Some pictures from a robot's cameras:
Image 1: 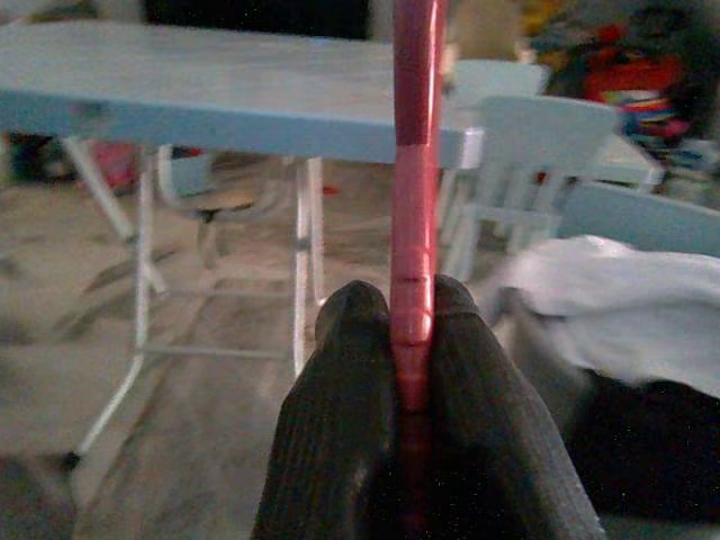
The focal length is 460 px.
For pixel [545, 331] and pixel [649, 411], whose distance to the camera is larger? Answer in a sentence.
Pixel [545, 331] is more distant.
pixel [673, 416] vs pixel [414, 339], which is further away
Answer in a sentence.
Pixel [673, 416], it's more distant.
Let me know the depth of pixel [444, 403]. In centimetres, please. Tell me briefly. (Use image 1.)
Roughly 6.2 centimeters.
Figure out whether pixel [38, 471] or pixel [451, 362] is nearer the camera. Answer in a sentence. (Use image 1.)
Pixel [451, 362] is closest.
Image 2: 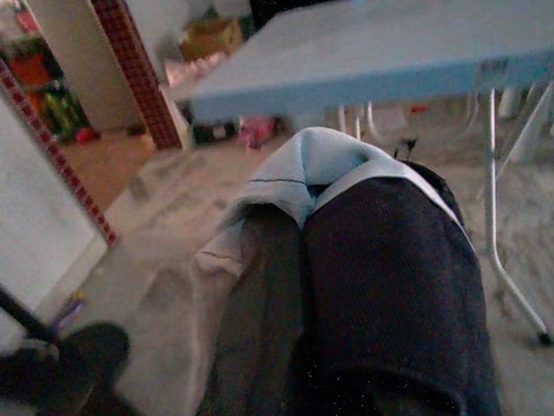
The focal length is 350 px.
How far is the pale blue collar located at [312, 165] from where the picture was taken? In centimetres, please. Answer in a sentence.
I'd estimate 8.9 centimeters.
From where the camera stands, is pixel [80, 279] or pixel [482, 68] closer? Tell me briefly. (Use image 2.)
Closer: pixel [482, 68]
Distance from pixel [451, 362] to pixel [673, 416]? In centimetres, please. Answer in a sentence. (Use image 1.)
My estimate is 32.2 centimeters.
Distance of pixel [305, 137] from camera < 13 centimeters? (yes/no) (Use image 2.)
Yes
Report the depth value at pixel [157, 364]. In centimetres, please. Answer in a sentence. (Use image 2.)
Its depth is about 93.1 centimeters.
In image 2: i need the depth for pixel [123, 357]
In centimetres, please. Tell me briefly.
About 94.9 centimeters.
